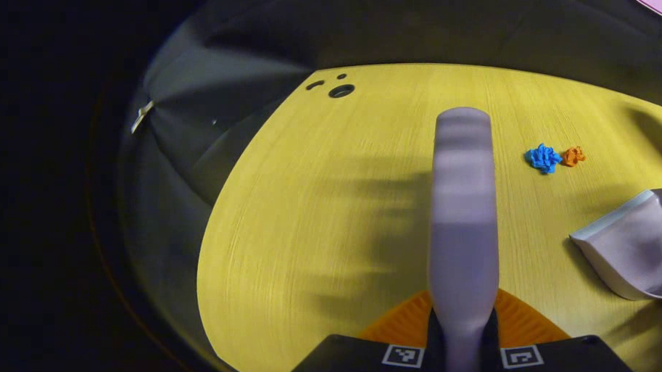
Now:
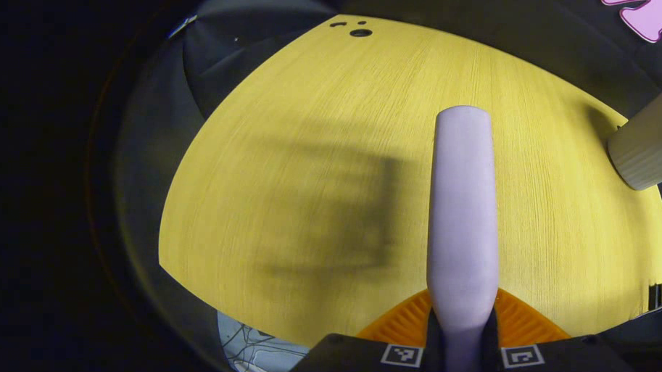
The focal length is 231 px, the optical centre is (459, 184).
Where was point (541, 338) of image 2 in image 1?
on the gripper
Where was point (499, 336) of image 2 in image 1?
on the gripper
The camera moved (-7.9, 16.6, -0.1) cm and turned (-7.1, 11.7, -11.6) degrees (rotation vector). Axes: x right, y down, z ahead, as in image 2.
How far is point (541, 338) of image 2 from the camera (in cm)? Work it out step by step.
Match in image 1: it moves with the camera, so can't triangulate
Depth by eye: about 7.8 cm
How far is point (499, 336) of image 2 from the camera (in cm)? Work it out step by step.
Match in image 1: it moves with the camera, so can't triangulate
Depth by eye: about 8.1 cm
